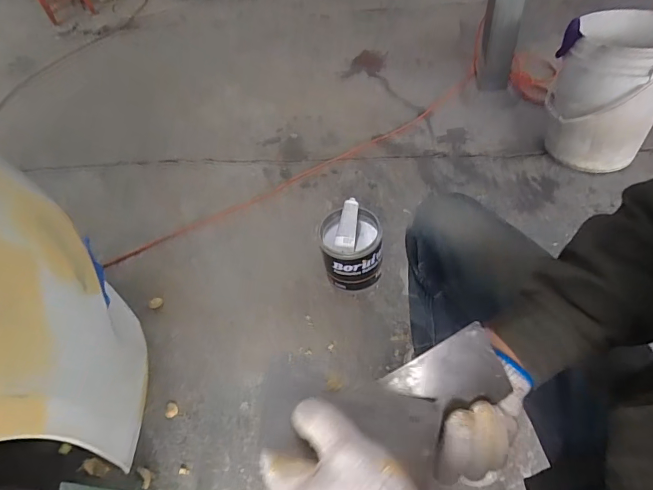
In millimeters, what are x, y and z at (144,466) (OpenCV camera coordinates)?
(-356, 436, 807)

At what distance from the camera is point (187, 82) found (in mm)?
1801

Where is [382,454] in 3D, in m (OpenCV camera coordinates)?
(0.037, 0.137, 0.259)

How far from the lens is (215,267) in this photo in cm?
109.8

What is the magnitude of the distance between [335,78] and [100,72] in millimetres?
1068

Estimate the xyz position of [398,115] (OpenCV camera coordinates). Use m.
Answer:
(0.264, -0.467, 1.432)

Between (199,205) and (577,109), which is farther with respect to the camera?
(199,205)

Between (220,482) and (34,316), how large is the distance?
48.4 cm

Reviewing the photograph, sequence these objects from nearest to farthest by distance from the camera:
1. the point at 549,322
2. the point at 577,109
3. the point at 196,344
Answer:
the point at 549,322, the point at 196,344, the point at 577,109

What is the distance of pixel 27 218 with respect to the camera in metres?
0.53

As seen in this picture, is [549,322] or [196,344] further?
[196,344]

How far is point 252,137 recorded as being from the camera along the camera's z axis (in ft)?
4.83

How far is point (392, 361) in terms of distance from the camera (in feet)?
2.81

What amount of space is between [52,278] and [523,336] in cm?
54.5

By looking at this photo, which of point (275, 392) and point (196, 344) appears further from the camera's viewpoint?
point (196, 344)

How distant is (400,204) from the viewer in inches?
45.44

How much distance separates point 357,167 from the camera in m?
1.28

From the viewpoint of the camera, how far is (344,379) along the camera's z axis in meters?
0.87

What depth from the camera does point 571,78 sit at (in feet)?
3.38

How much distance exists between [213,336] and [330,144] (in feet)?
2.47

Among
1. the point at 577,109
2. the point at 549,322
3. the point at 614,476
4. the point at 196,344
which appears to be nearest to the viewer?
the point at 614,476

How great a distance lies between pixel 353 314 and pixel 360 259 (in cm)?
14.7

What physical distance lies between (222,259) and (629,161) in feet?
3.99
